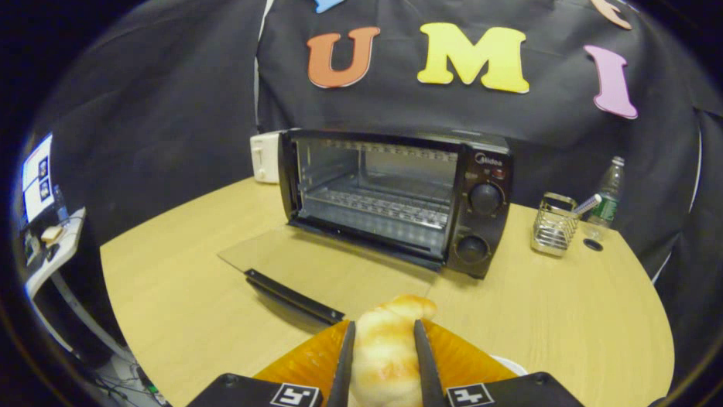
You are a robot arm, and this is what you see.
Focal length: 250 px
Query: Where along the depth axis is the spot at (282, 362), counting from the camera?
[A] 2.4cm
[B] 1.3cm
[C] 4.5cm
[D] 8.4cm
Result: D
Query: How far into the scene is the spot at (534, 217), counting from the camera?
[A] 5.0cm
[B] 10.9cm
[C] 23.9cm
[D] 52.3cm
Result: D
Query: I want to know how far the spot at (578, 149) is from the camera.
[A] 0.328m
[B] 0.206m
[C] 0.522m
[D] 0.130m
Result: C
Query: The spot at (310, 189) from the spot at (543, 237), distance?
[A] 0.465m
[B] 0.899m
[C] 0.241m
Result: A
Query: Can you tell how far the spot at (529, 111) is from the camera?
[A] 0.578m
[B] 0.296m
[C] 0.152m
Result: A
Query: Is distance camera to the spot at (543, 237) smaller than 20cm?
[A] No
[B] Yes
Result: A
